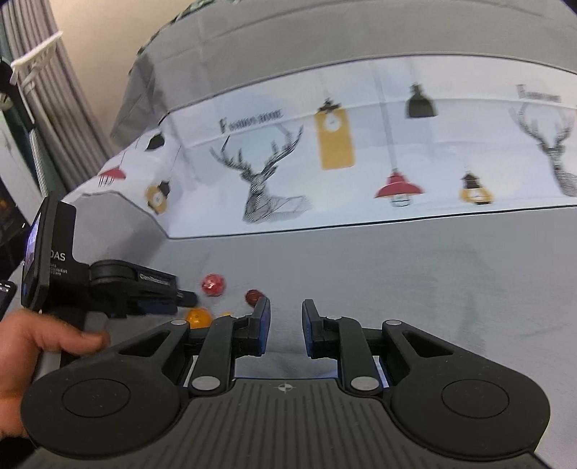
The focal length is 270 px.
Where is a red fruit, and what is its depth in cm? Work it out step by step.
Pixel: (213, 284)
Edges: (213, 273), (213, 296)
Apparent span = 296 - 273 = 23 px
Actual span ~ 3.2 cm
Distance = focal length * actual span / apparent span = 270 * 3.2 / 23 = 37.6 cm
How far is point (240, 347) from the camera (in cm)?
9.4
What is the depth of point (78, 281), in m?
0.158
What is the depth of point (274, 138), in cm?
49.0
